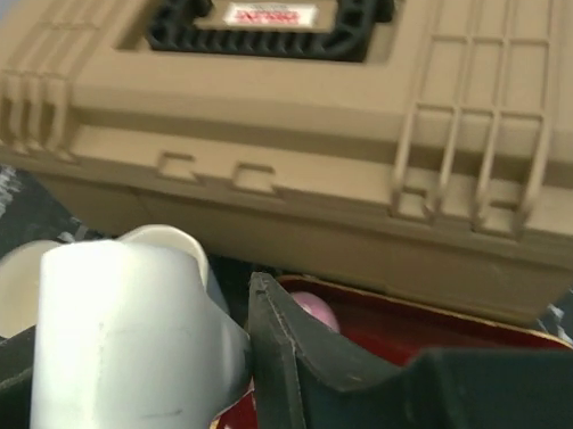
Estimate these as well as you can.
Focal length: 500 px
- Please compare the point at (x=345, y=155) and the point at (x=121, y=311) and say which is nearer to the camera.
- the point at (x=121, y=311)
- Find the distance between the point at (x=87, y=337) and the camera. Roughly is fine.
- 68 mm
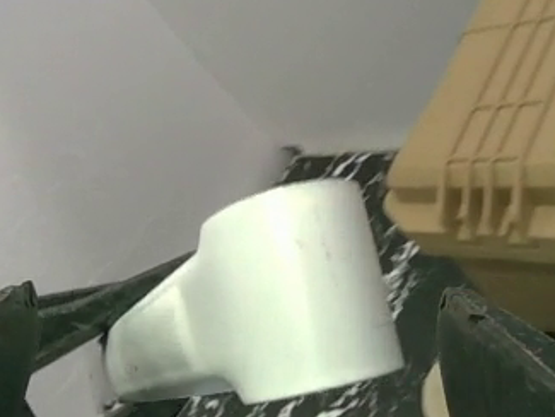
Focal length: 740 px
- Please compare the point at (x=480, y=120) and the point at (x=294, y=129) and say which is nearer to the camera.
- the point at (x=480, y=120)
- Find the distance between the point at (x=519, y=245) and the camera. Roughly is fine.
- 471 mm
